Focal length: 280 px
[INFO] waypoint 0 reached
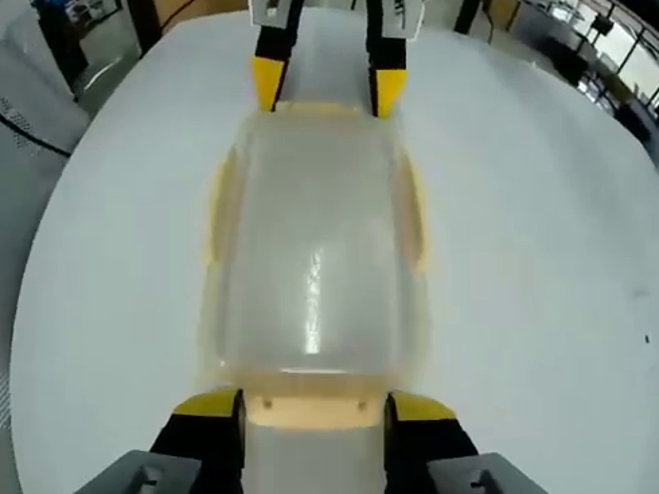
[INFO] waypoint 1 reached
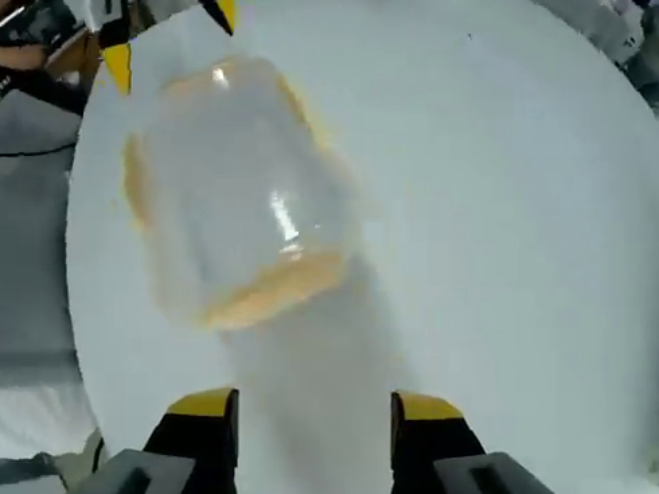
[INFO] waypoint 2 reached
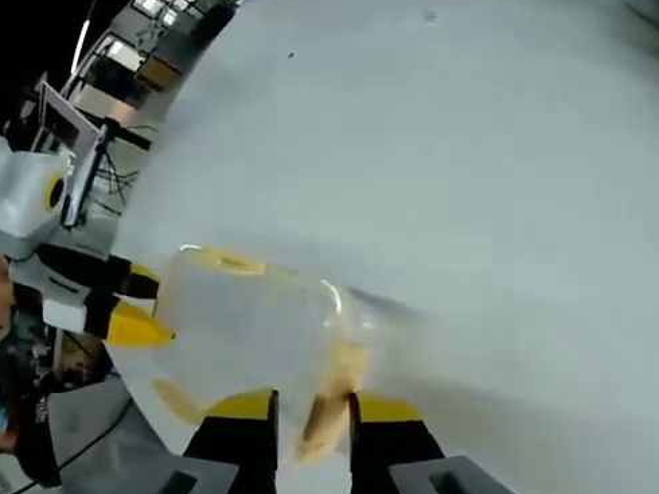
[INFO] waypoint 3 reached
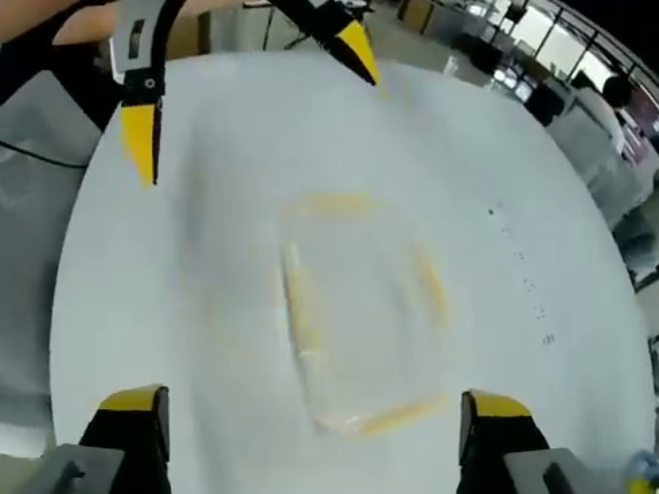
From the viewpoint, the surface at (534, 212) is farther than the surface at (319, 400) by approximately 22 cm.
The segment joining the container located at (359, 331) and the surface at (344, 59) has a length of 23 cm.
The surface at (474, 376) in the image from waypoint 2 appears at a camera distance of 14 cm.
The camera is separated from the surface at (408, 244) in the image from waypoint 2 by 19 cm.
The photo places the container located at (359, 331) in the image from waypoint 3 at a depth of 26 cm.
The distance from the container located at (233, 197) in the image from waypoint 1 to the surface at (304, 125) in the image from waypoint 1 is 9 cm.
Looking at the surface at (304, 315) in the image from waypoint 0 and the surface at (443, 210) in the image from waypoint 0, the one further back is the surface at (443, 210) in the image from waypoint 0.
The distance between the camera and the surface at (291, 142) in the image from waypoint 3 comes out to 37 cm.
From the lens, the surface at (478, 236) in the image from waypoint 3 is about 36 cm away.
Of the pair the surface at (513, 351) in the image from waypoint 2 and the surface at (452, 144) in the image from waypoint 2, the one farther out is the surface at (452, 144) in the image from waypoint 2.
